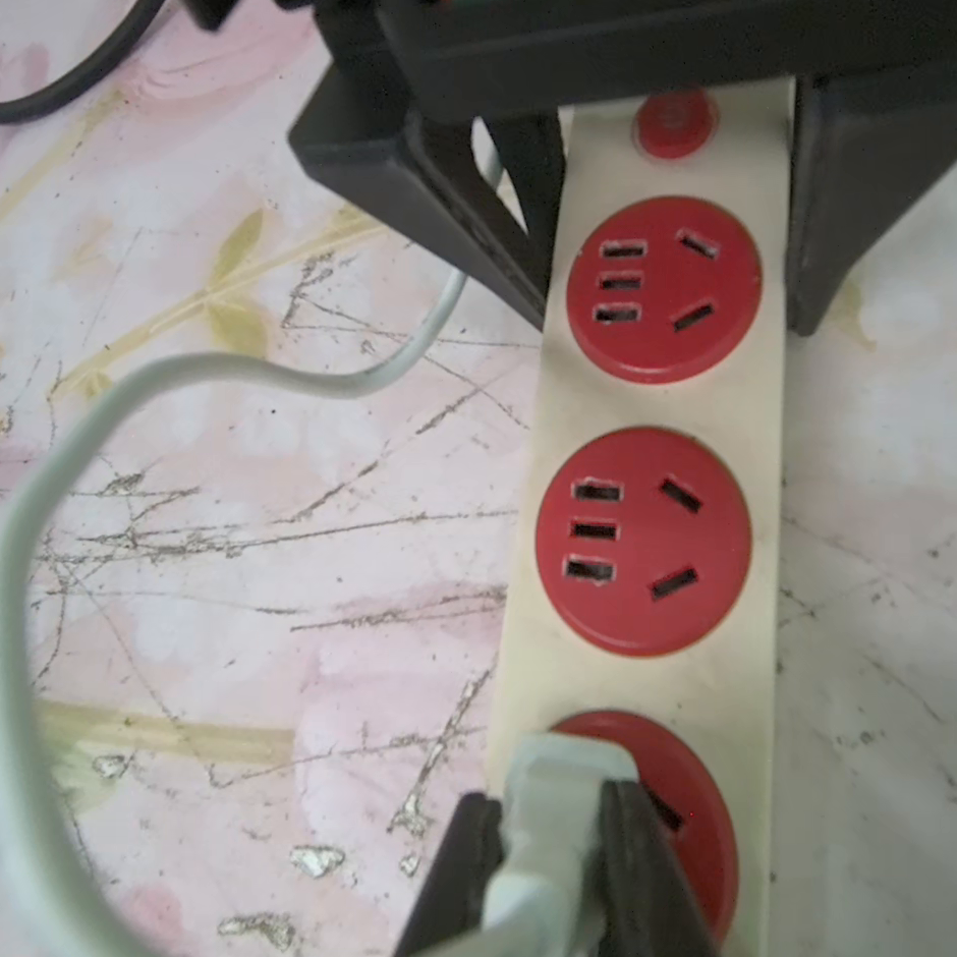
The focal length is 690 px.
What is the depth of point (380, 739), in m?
0.156
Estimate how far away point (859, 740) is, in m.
0.127
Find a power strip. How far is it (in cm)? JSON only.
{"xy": [661, 406], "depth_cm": 12.8}
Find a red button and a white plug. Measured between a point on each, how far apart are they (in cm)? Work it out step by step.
Red button: at (676, 121), depth ≈ 14.4 cm
White plug: at (554, 849), depth ≈ 7.9 cm
Offset in the image plane ≈ 11.0 cm
Depth offset = 14.4 - 7.9 = 6.5 cm
Total distance = √(offset in the image plane² + depth offset²) = √(11.0² + 6.5²) = 12.8 cm
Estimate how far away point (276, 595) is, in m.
0.177
